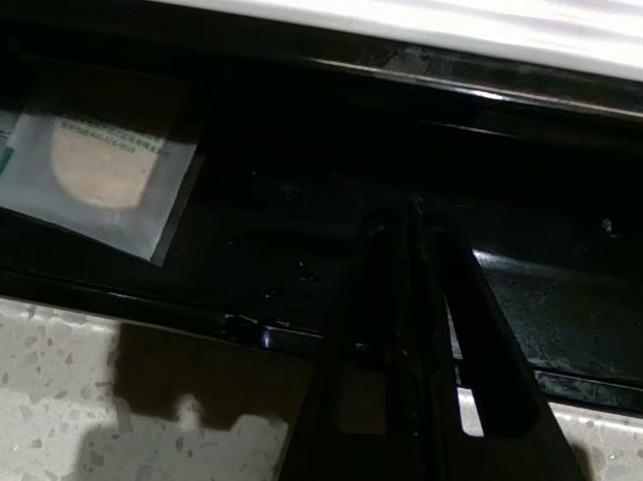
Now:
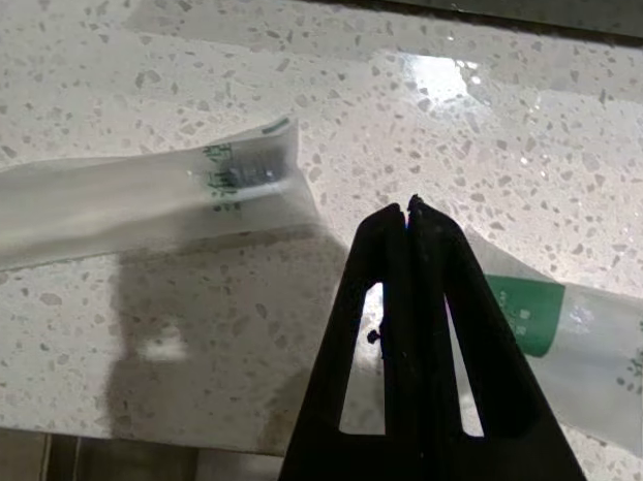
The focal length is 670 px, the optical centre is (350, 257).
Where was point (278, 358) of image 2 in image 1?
out of view
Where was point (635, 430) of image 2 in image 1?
out of view
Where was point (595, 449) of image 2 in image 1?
out of view
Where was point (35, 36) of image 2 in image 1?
out of view
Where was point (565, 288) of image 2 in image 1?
out of view
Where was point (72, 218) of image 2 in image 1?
out of view
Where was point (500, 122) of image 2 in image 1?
out of view
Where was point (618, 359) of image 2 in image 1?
out of view
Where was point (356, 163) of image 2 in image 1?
out of view
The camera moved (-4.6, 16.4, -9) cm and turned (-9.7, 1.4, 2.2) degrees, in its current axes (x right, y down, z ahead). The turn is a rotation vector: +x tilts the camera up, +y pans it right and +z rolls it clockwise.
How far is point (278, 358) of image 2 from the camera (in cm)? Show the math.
Match in image 1: out of view, so can't triangulate
Depth ~ 23.2 cm
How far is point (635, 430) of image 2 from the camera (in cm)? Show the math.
Match in image 1: out of view, so can't triangulate
Depth ~ 20.3 cm
